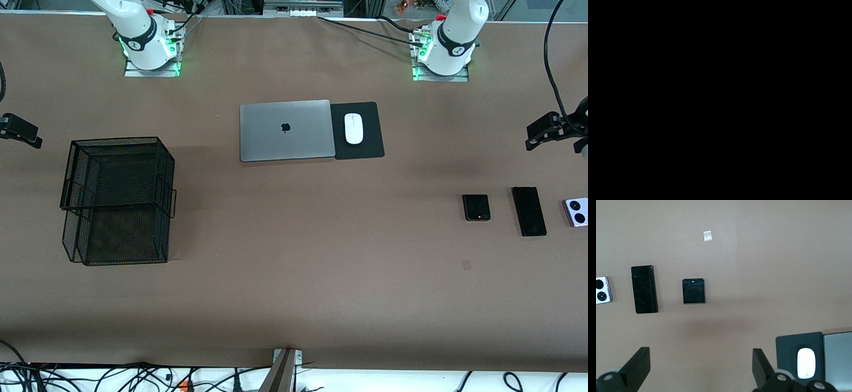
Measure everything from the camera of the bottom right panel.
Input: Robot self-check: advance 0.9 m in gripper direction; still short of the small black flip phone near (694,290)?
A. No B. Yes
Output: A
Input: Self-check: in my camera frame, up or down to aim at the small black flip phone near (694,290)?
A. down B. up
Output: B
Input: In the photo, does the small black flip phone near (694,290) appear to the left of the hand?
A. No B. Yes
Output: B
